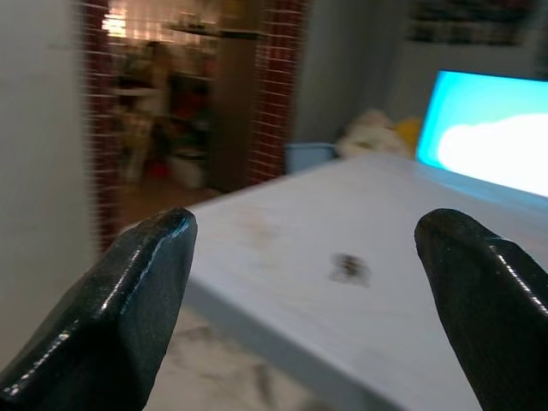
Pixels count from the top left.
[INFO] the point at column 324, row 297 z distance from camera: 31.9 cm
[INFO] the point at column 501, row 291 distance to camera: 6.6 cm
[INFO] est. distance the point at column 68, row 35 to the point at column 180, row 261: 96.5 cm
[INFO] the point at column 48, row 202 depth beyond the point at column 180, row 261: 78.3 cm
[INFO] the point at column 85, row 89 depth from viewpoint: 86.5 cm
[INFO] measured depth of the point at column 68, row 35: 82.5 cm
[INFO] the point at column 247, row 310 camera distance: 29.3 cm
